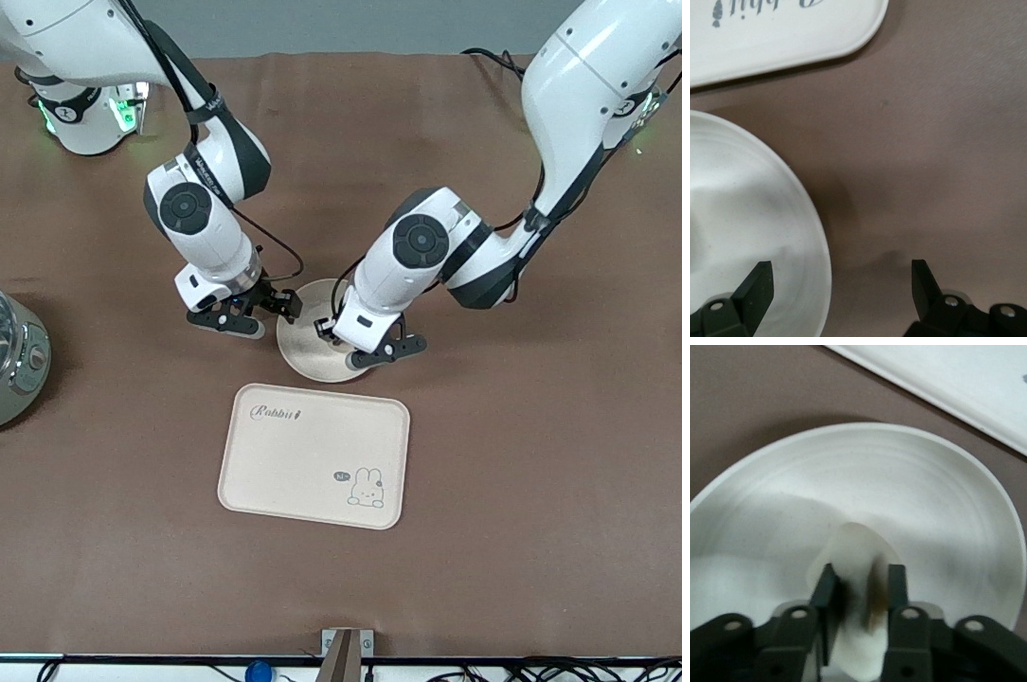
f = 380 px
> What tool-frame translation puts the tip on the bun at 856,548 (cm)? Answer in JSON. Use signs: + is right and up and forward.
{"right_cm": -0.3, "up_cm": 2.4, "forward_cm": -0.1}
